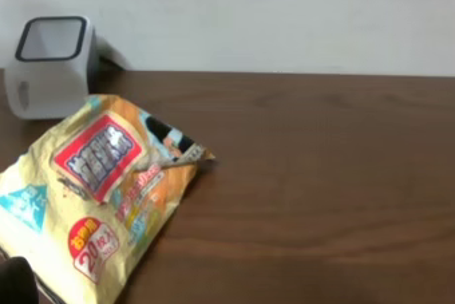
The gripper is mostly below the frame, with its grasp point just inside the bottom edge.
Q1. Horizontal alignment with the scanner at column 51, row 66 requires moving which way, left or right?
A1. left

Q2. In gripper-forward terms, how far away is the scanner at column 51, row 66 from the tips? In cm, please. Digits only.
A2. 37.7

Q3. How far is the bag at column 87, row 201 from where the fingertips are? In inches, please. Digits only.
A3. 8.8

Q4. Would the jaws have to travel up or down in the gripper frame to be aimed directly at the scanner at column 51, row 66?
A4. down

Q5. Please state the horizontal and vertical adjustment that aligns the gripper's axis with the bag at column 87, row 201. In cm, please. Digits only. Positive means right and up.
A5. (-11.0, -8.8)

